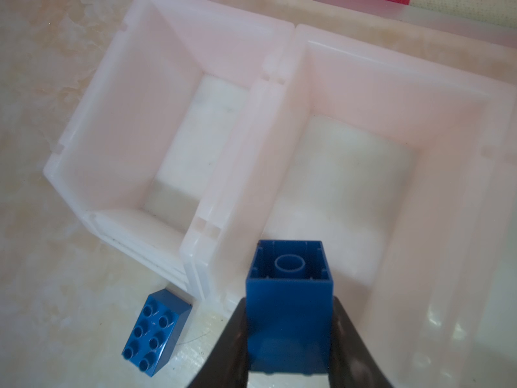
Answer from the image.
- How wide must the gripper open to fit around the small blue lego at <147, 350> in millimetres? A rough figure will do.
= 35
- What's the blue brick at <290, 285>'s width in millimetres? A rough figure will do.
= 31
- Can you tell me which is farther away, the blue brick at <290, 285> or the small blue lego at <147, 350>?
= small blue lego
